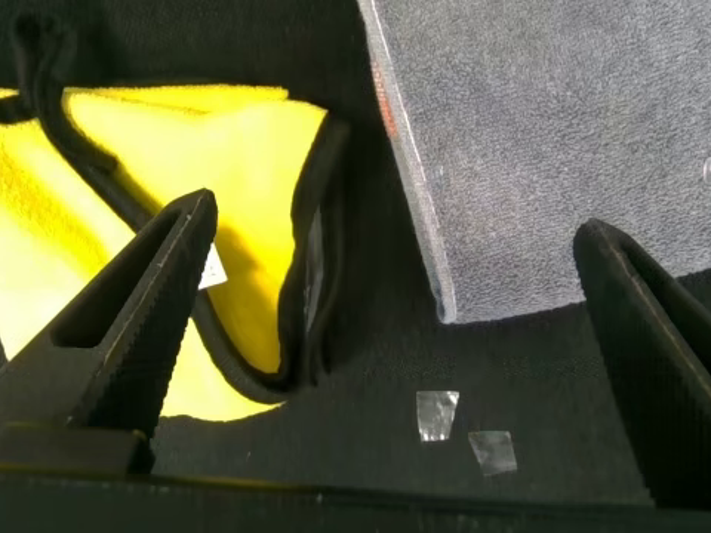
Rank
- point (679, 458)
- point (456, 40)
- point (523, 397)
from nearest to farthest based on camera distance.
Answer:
point (679, 458) < point (456, 40) < point (523, 397)

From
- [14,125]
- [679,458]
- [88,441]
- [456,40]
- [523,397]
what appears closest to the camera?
[88,441]

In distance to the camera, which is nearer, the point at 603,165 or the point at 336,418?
the point at 603,165

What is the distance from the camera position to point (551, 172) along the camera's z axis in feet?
0.644

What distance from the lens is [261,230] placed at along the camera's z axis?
0.624 feet

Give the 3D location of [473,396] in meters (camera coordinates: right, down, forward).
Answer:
(0.057, 0.062, 0.230)

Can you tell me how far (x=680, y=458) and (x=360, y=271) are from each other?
0.151 meters

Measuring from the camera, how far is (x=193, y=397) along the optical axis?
17.5 centimetres

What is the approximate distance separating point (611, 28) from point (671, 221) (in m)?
0.081

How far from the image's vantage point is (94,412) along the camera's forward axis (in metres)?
0.067

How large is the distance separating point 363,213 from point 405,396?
0.091 meters

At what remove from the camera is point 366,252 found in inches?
8.53

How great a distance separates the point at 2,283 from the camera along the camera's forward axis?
17.2 centimetres

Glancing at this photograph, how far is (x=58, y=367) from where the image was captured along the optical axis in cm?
7.1

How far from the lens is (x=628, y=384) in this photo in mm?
95

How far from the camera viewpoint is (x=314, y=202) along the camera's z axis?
17.5 cm

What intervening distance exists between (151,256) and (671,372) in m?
0.099

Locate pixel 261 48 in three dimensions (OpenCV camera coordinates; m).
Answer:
(-0.039, -0.092, 0.200)

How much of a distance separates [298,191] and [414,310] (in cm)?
8.3

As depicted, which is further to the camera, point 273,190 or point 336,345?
point 336,345

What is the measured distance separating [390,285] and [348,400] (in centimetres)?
6.2

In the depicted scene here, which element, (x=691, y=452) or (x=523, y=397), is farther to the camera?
(x=523, y=397)

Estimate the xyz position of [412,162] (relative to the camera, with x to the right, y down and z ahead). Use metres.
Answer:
(0.023, -0.043, 0.196)
